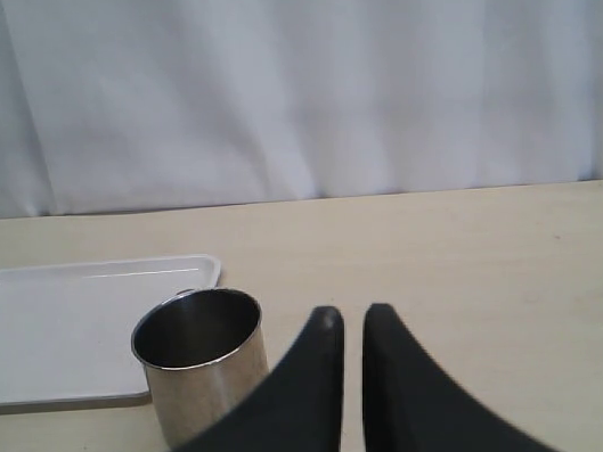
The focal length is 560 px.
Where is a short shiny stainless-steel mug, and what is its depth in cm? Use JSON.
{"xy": [200, 343], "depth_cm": 40.9}
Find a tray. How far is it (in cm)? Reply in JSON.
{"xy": [50, 326], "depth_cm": 51.7}
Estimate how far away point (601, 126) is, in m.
0.672
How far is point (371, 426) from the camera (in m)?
0.100
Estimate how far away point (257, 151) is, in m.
0.699
